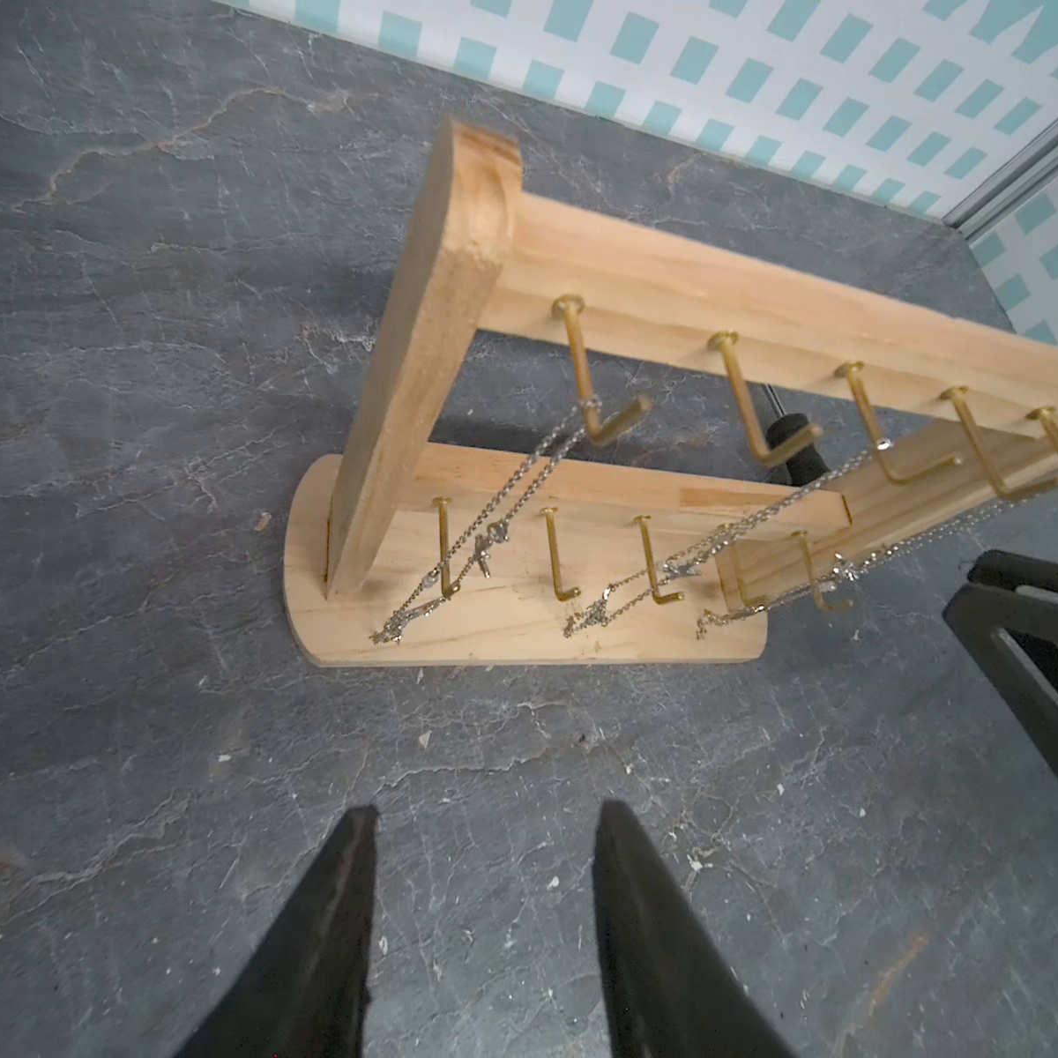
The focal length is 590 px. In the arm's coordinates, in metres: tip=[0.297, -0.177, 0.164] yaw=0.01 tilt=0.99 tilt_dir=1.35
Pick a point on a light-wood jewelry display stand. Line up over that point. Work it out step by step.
Light-wood jewelry display stand: pixel (502, 251)
Where the gripper would land: (347, 846)
Gap right in the picture ≈ -0.009 m (measured in the arm's xy plane; from this camera angle, the point appears right of the landing spot)
Gap up in the picture ≈ 0.083 m
Picture right, in the arm's axes = (cos(yaw), sin(yaw)) = (cos(0.01), sin(0.01)) = (1.000, 0.010)
Picture up, in the arm's axes = (-sin(yaw), cos(yaw)) = (-0.010, 1.000)
Move = gap right * picture right + gap up * picture up = -0.009 * (1.000, 0.010) + 0.083 * (-0.010, 1.000) = (-0.010, 0.083) m
New position = tip + move = (0.297, -0.177) + (-0.010, 0.083) = (0.287, -0.094) m
Distance to move = sqrt((-0.010)^2 + 0.083^2) = 0.084 m
Lined up already (within 0.02 m)? 0.084 >= 0.02, so no
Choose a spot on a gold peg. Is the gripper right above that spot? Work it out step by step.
Gold peg: pixel (577, 354)
Where the gripper would land: (347, 846)
Gap right in the picture ≈ 0.016 m
Gap up in the picture ≈ 0.088 m
Picture right, in the arm's axes = (cos(yaw), sin(yaw)) = (cos(0.01), sin(0.01)) = (1.000, 0.010)
Picture up, in the arm's axes = (-sin(yaw), cos(yaw)) = (-0.010, 1.000)
Move = gap right * picture right + gap up * picture up = 0.016 * (1.000, 0.010) + 0.088 * (-0.010, 1.000) = (0.015, 0.088) m
New position = tip + move = (0.297, -0.177) + (0.015, 0.088) = (0.312, -0.089) m
Distance to move = sqrt(0.015^2 + 0.088^2) = 0.089 m
Lined up (within 0.02 m)? 0.089 >= 0.02, so no
